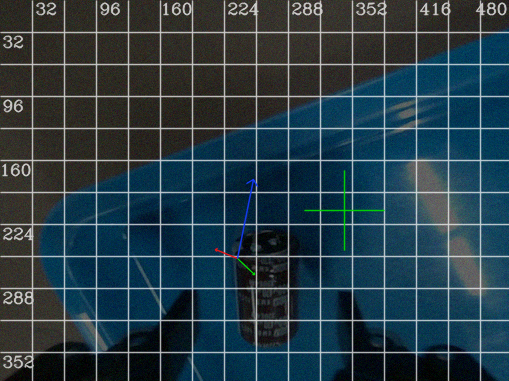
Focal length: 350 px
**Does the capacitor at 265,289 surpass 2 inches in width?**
no

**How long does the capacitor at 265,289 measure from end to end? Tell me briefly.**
2.0 inches, roughly.

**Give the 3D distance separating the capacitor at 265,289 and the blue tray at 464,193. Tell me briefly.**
About 3.8 inches apart.

